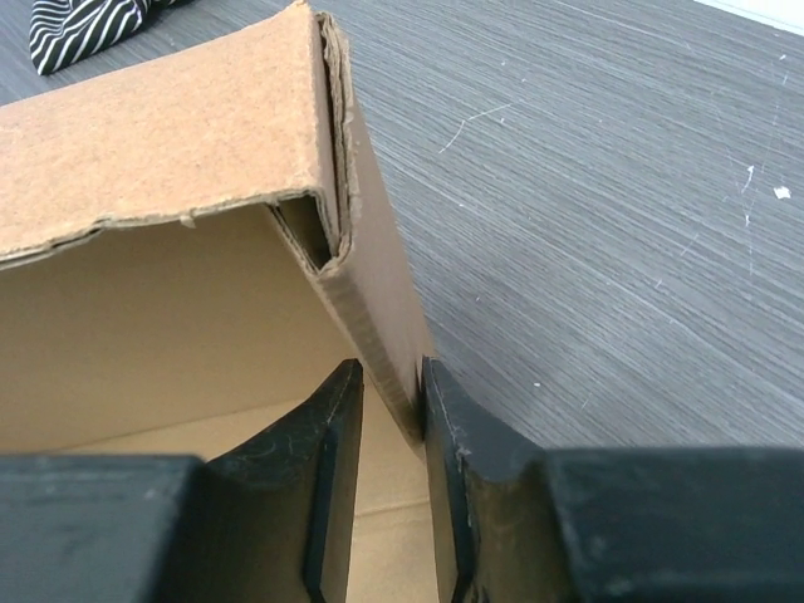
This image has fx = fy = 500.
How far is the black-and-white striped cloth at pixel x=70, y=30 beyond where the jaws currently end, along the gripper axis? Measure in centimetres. 35.2
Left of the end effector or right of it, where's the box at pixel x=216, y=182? left
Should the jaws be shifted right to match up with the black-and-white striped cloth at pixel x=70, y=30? no
